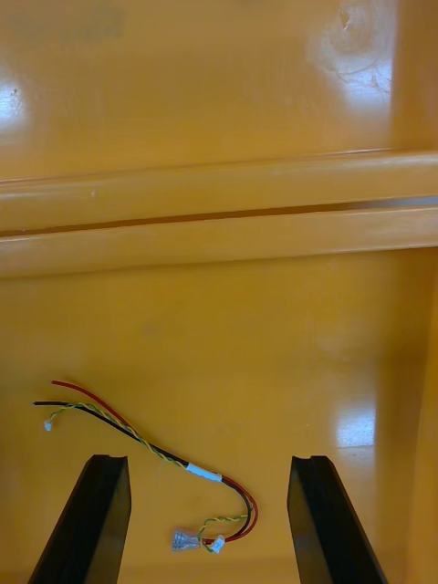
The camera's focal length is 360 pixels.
Which is at a greater distance from the camera, the spot at pixel (196, 201) or the spot at pixel (412, 290)?
Answer:
spot at pixel (412, 290)
Find the distance between the spot at pixel (47, 30) and the camera. Use centimetres. Just the number.
Answer:
16.5
What is the true 3D distance from the spot at pixel (228, 331) to the spot at pixel (15, 46), in centimetres? Just the number.
Answer:
17.6
camera distance: the spot at pixel (184, 512) less than the spot at pixel (57, 161)? True or false?
Answer:
False
Let me know the depth of the spot at pixel (15, 46). Use centimetres. Just the number.
Answer:
16.6
Estimate the distance between the camera and the spot at pixel (228, 331). Use centimetres. Just the number.
Answer:
20.7
